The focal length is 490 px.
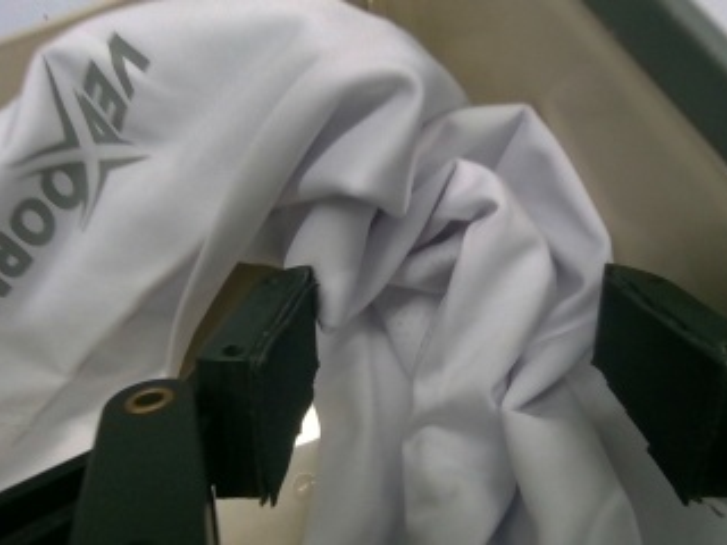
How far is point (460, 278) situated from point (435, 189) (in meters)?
0.02

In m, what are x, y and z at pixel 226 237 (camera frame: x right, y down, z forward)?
(-0.027, -0.007, 0.099)

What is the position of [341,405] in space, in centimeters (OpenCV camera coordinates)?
(-0.5, 3.2, 12.0)

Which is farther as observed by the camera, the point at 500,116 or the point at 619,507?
the point at 500,116

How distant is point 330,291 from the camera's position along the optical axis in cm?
9.2

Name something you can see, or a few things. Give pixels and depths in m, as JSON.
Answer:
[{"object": "cloth", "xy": [457, 262], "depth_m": 0.100}]

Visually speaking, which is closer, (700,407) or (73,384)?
(700,407)

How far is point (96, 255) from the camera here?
0.349 ft

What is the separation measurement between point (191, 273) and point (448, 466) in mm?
65

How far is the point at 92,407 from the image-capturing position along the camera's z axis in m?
0.12

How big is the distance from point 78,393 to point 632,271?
0.13m

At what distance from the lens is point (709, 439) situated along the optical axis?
0.205 ft

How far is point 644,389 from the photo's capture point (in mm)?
75

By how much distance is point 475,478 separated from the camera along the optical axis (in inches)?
3.73

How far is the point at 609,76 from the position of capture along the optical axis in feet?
0.29

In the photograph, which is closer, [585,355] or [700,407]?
[700,407]

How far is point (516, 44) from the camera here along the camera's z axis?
0.11 metres

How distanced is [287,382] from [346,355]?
0.05 metres
